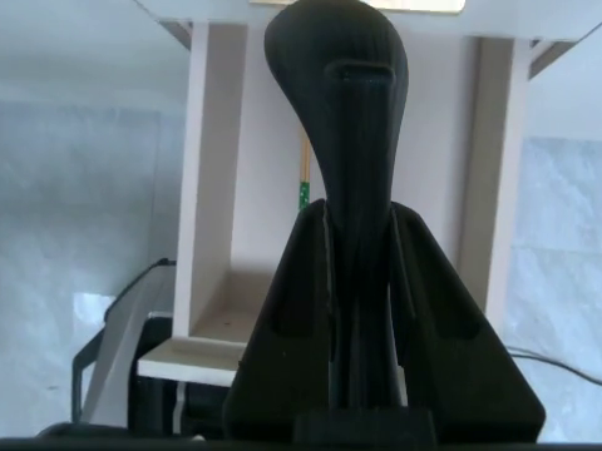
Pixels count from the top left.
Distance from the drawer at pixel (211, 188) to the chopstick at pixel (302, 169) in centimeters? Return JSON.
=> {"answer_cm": 13.2}
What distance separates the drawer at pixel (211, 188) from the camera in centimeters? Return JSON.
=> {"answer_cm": 50.1}
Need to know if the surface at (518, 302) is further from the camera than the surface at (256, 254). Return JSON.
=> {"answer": true}
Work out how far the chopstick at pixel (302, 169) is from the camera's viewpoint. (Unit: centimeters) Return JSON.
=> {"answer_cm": 56.6}
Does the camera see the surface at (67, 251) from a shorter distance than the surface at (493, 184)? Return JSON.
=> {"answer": false}
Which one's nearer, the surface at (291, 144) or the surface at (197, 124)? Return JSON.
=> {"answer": "surface at (197, 124)"}
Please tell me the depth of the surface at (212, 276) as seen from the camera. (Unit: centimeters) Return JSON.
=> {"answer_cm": 52.6}
